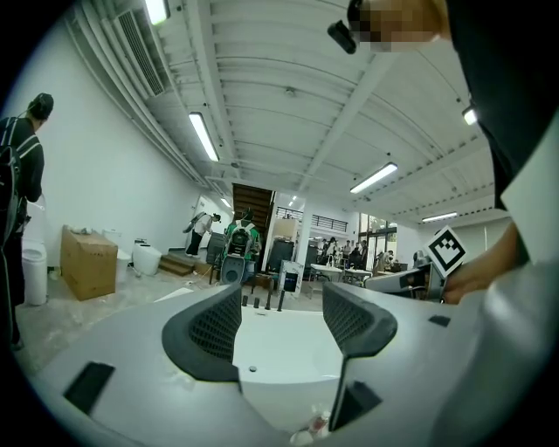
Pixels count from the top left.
From the viewpoint, the point at (186,223) is farther than the point at (241,241) by approximately 1.98 metres.
The 3D distance between the point at (338,226) and the point at (318,220) comes to 0.90 metres.
The estimated depth of the point at (213,117) from the camera is 1.71 metres.
Relative to the camera, the point at (318,220) sits at a depth of 5.10 metres.
The straight-line distance between the point at (213,117) and the point at (186,223) is 3.50 metres.
